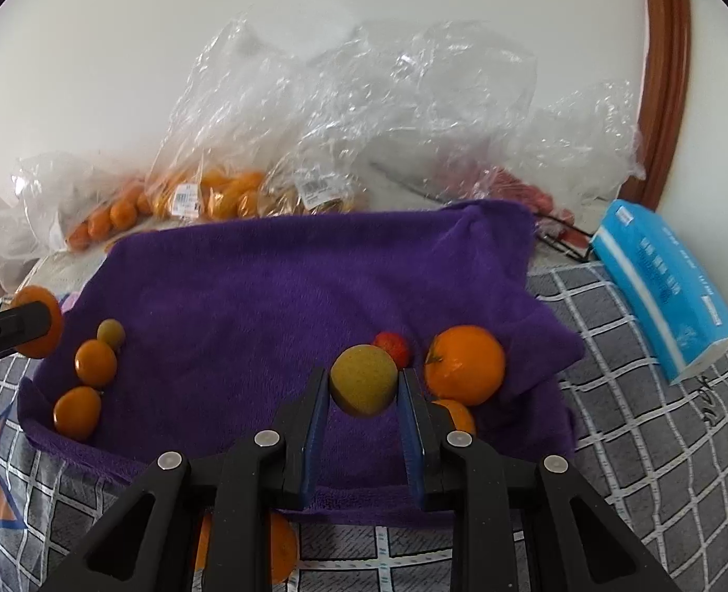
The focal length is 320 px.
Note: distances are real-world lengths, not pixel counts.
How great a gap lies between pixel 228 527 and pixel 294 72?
1.191 feet

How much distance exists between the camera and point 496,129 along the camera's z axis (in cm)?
21.3

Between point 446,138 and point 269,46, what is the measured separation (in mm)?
189

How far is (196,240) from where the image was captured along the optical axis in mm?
248

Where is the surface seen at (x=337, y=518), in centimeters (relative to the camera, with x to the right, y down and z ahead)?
(-1.1, 9.5, 11.4)

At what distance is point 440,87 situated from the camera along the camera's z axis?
193 mm

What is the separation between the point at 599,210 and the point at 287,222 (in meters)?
0.39

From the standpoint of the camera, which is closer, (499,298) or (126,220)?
(499,298)

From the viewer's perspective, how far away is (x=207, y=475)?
0.207 feet

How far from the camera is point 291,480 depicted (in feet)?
0.21

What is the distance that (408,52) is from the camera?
16.3 centimetres

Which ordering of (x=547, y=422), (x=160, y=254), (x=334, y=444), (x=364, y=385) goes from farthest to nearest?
(x=160, y=254) > (x=334, y=444) > (x=547, y=422) > (x=364, y=385)

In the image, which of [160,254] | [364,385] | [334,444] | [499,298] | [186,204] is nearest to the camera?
[364,385]

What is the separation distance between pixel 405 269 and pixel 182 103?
30.0cm

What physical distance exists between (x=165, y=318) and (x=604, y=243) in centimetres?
37.4

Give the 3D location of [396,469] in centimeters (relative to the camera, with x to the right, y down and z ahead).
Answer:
(1.6, 8.5, 14.0)

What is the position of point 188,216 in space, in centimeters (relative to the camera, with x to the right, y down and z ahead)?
(-19.4, -8.8, 31.0)

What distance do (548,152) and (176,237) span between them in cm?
39.1

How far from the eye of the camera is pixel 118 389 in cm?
16.7

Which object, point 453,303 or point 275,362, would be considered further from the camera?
point 453,303

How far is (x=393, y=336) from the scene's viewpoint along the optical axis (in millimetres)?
176

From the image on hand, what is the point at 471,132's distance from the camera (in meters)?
0.22
